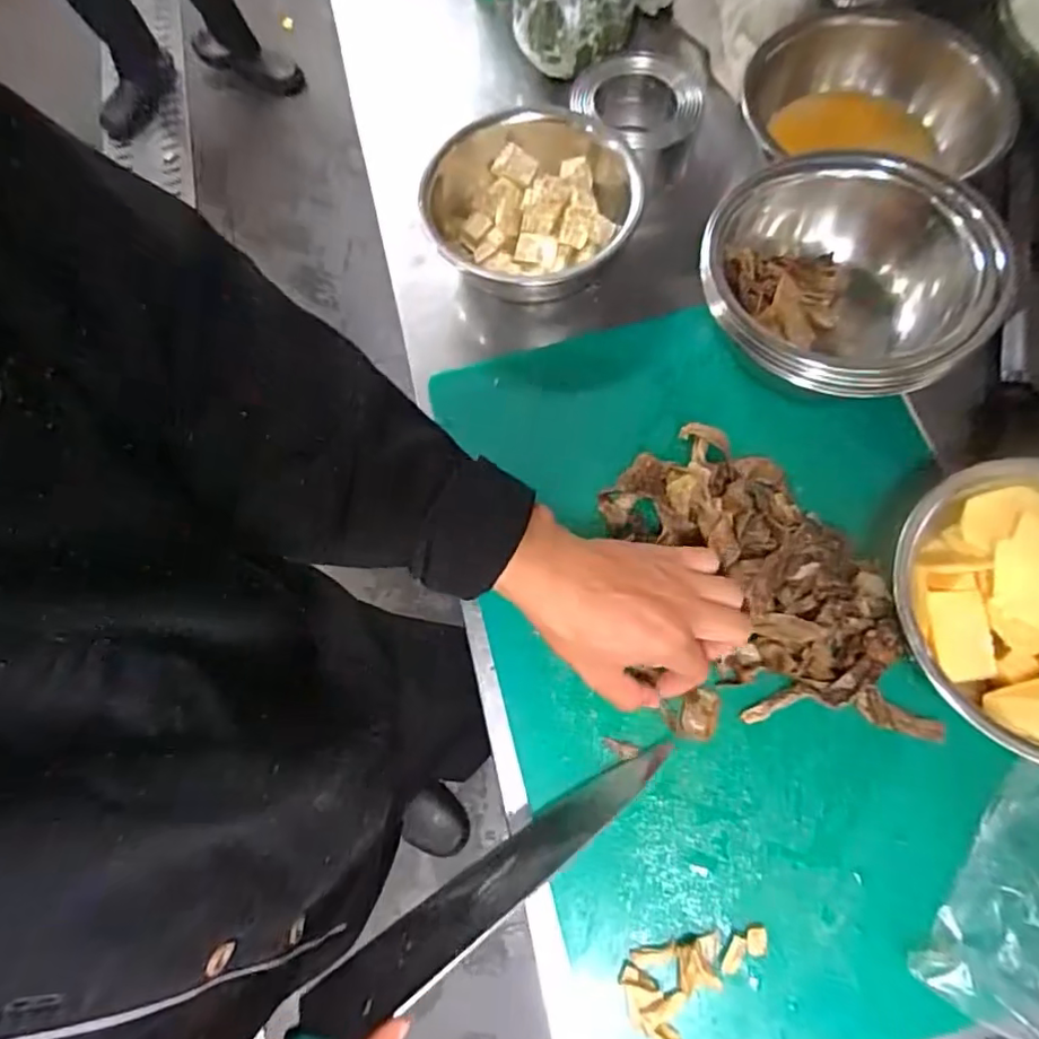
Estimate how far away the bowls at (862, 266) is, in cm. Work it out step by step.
Edge pixels: (699, 276), (1018, 276)
Actual span ≈ 22.4 cm
Span in pixels = 1018 - 699 = 319 px
Focal length ≈ 650 px
Depth = focal length · actual span / span in pixels = 650 · 22.4 / 319 = 45.6 cm
